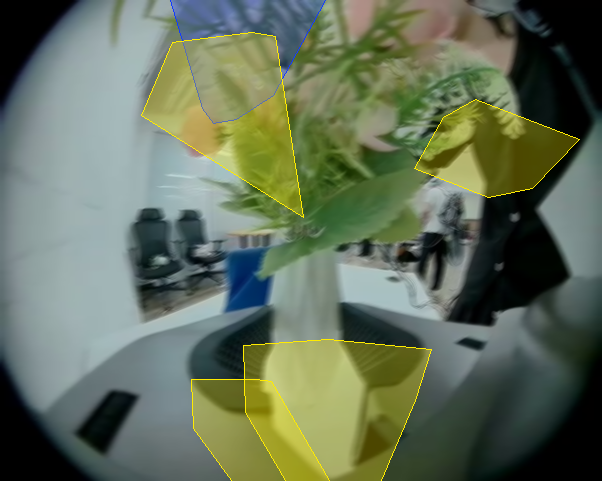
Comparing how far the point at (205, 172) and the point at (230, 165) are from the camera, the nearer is the point at (205, 172).
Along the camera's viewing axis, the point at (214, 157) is 2.04 m out.
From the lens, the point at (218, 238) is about 2.36 m away.
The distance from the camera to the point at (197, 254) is 1.73 m.
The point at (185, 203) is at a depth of 1.79 m.
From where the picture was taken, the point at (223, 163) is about 2.22 m away.
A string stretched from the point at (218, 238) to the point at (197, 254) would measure 0.67 m.
